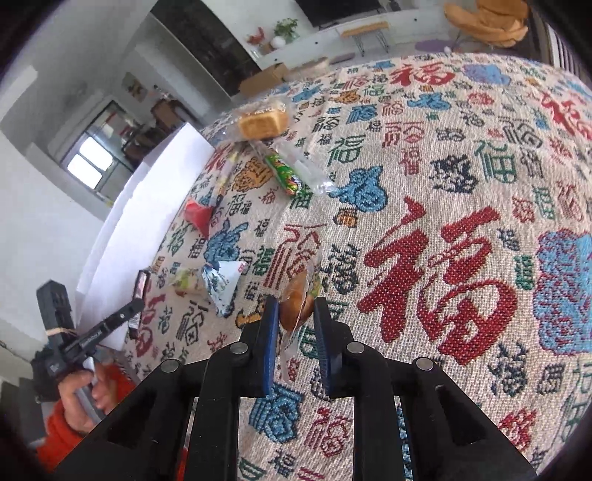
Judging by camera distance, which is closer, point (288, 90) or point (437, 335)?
point (437, 335)

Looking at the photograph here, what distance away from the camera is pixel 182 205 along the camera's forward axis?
0.423 metres

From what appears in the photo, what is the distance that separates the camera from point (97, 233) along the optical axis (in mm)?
1538

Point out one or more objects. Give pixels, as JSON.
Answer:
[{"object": "clear-wrapped orange-brown bun", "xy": [295, 302]}]

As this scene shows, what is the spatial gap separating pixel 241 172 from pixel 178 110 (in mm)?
4350

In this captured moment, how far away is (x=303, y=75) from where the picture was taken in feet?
6.697

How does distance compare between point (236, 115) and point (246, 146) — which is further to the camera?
point (246, 146)

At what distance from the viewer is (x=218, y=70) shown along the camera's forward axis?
98.53 inches

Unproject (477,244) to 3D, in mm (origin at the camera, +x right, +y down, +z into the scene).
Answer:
(133, -1, 126)

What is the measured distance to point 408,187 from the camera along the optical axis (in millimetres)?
181

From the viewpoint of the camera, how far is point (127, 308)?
0.227 metres

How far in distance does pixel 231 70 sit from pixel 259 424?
142.84 inches

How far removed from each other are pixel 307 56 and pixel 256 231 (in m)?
2.848

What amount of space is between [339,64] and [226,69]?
1.751 meters

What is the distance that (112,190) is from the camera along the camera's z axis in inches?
150.67

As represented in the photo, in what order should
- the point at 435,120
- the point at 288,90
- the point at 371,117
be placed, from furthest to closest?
the point at 288,90
the point at 371,117
the point at 435,120

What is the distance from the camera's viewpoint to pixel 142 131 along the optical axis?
341.4 centimetres

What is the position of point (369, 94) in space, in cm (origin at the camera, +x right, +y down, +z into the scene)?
(11.9, -23.4, 28.6)
